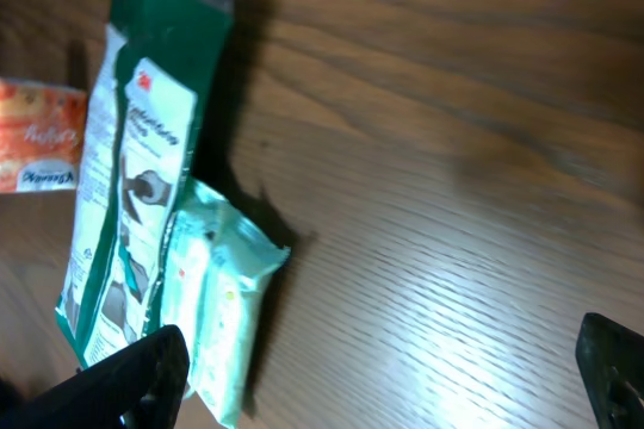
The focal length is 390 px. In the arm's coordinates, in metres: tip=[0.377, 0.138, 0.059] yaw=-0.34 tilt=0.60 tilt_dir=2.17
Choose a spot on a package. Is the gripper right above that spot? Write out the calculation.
Package: pixel (38, 109)
Spot straight below the gripper: (457, 287)
Gap right in the picture ≈ -0.276 m
Gap up in the picture ≈ 0.089 m
Picture right, in the arm's axes = (cos(yaw), sin(yaw)) = (cos(-0.34), sin(-0.34)) = (0.943, -0.333)
Picture up, in the arm's axes = (-sin(yaw), cos(yaw)) = (0.333, 0.943)
Move = gap right * picture right + gap up * picture up = -0.276 * (0.943, -0.333) + 0.089 * (0.333, 0.943) = (-0.231, 0.176) m
Goal = tip + move = (0.377, 0.138) + (-0.231, 0.176) = (0.146, 0.314) m
Distance to move = sqrt((-0.231)^2 + 0.176^2) = 0.290 m
Lined up (within 0.02 m)? 0.290 >= 0.02, so no
